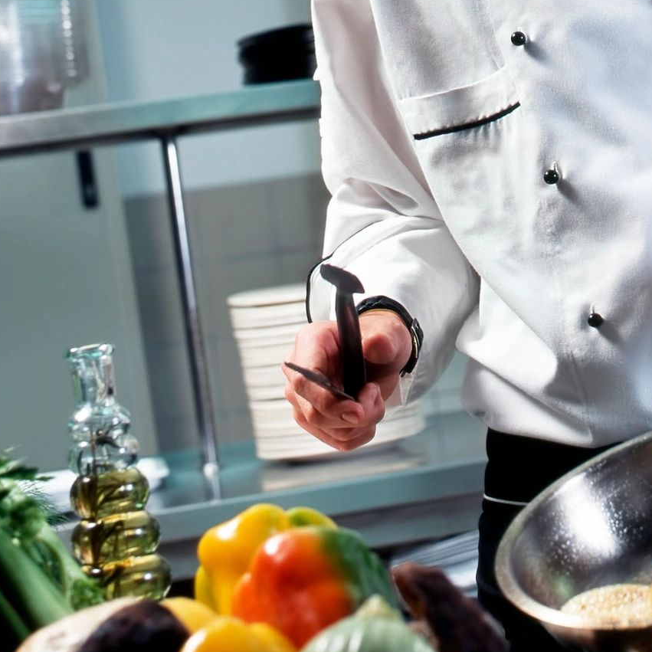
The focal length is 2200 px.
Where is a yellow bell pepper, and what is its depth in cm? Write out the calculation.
Position in the image: (241, 548)
Opposite edges: (195, 587), (302, 506)
Size in pixels = √((302 − 195)² + (587 − 506)²) = 134 px
Actual size ≈ 8.6 cm
Depth = focal length × actual size ÷ size in pixels = 2200 × 8.6 ÷ 134 = 141.2 cm
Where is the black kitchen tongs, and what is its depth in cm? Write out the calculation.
Position in the image: (346, 338)
Opposite edges: (342, 400), (343, 270)
Size in pixels = √((343 − 342)² + (400 − 270)²) = 130 px
Actual size ≈ 9.8 cm
Depth = focal length × actual size ÷ size in pixels = 2200 × 9.8 ÷ 130 = 165.8 cm
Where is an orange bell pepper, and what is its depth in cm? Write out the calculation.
Position in the image: (309, 581)
Opposite edges: (232, 599), (382, 564)
Size in pixels = √((382 − 232)² + (599 − 564)²) = 154 px
Actual size ≈ 9.3 cm
Depth = focal length × actual size ÷ size in pixels = 2200 × 9.3 ÷ 154 = 132.9 cm
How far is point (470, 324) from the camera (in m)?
2.149
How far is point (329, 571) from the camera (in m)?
1.329
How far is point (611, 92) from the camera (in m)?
1.975
